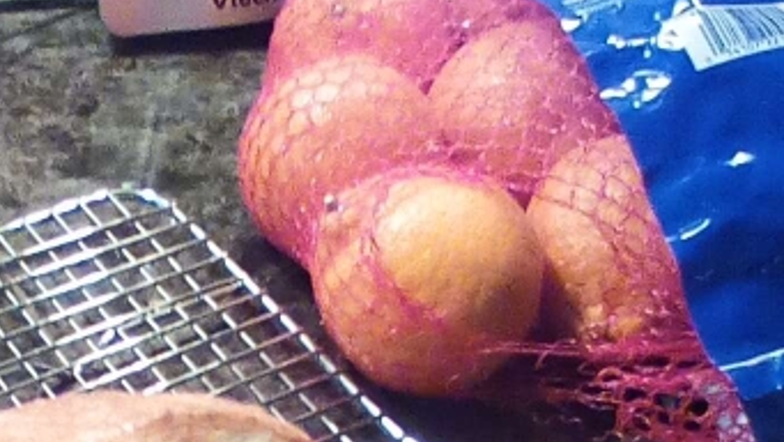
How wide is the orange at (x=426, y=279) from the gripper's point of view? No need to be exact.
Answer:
The orange at (x=426, y=279): about 7 centimeters.
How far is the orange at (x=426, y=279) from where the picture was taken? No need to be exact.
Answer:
It's about 67 centimeters away.
